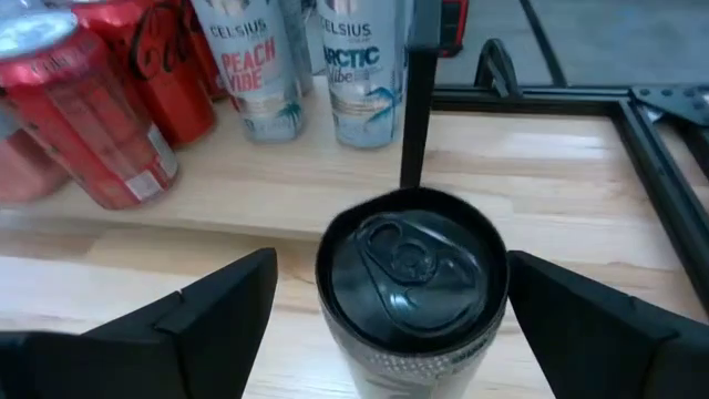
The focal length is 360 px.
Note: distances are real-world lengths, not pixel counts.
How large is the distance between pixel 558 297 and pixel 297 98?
0.260 meters

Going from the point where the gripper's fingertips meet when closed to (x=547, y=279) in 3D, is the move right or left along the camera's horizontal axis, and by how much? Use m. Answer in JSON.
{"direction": "right", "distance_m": 0.034}

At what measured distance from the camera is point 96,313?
274mm

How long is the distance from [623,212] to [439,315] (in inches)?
11.60

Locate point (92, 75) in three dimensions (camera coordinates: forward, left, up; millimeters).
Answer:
(204, 153, 72)

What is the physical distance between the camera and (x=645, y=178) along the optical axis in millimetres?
313

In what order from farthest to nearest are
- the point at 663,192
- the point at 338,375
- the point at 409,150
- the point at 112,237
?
the point at 112,237
the point at 663,192
the point at 338,375
the point at 409,150

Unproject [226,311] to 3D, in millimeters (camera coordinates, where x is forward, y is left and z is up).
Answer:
(74, 27, -23)

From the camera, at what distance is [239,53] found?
0.244 metres

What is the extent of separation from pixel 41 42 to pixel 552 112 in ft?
1.384

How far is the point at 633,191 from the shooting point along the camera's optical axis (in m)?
0.316

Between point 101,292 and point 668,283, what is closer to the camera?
point 668,283

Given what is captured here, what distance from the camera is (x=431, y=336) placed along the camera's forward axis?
8.9cm

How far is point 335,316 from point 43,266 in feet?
1.102

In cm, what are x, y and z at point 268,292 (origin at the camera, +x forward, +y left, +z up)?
(9.8, 2.5, -2.5)

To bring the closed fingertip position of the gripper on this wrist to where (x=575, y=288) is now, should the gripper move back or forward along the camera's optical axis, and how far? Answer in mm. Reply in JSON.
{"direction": "back", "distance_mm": 32}

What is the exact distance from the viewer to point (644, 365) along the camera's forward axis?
6.0cm

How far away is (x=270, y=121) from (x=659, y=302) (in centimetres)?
31.8

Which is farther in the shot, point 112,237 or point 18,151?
point 112,237

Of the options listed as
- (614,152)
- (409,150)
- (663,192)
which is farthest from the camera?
(614,152)

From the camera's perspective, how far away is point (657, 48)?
1621mm

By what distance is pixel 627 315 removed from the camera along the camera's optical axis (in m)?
0.065

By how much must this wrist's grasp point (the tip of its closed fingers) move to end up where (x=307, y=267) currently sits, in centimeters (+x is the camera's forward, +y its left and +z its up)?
(17.9, 5.1, -3.4)

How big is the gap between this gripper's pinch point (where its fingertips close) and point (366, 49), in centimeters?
16.8

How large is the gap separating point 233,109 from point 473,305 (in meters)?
0.322

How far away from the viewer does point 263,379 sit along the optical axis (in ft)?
0.777

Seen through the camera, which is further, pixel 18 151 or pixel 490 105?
pixel 490 105
